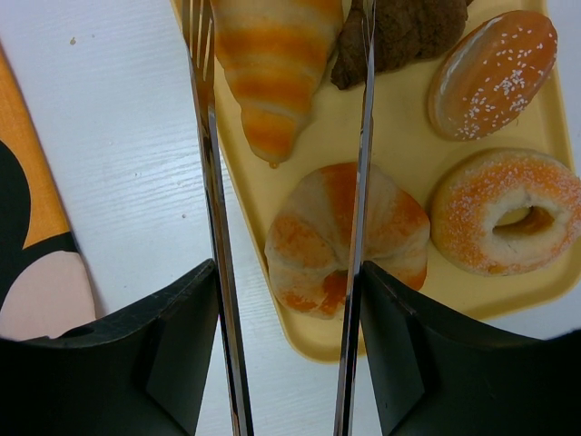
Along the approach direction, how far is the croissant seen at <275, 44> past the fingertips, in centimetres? It's 10.9 centimetres.
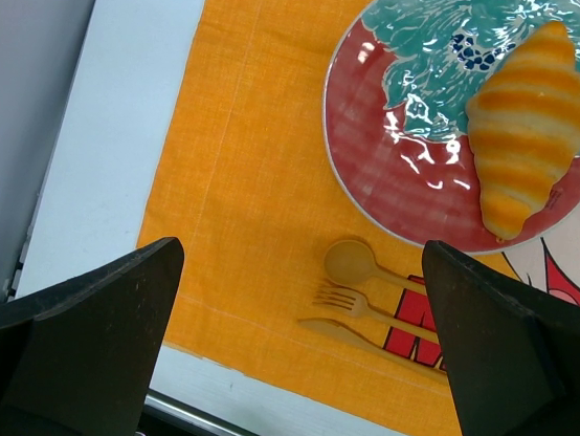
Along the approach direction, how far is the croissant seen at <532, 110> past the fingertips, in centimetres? It's 13.2 centimetres.
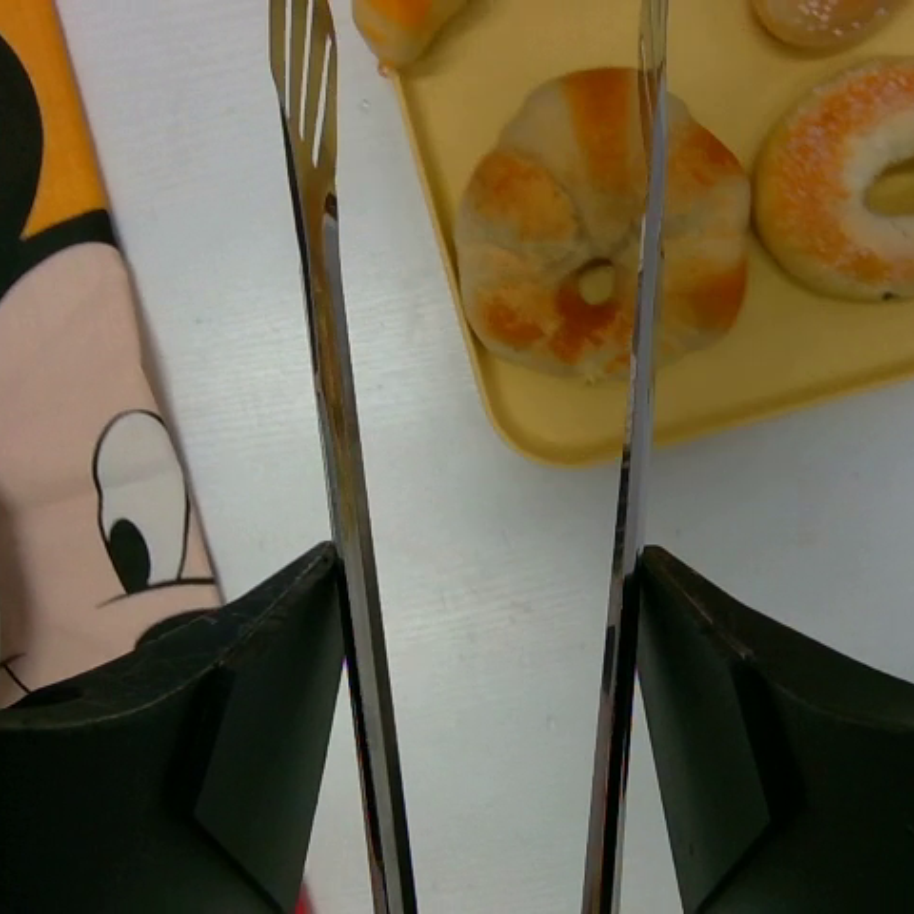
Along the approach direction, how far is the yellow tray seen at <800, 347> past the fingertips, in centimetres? It's 14.2 centimetres.
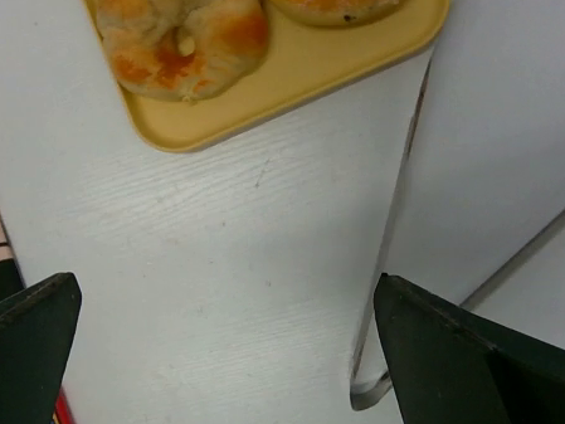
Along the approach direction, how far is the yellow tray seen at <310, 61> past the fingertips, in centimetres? It's 20.5 centimetres.
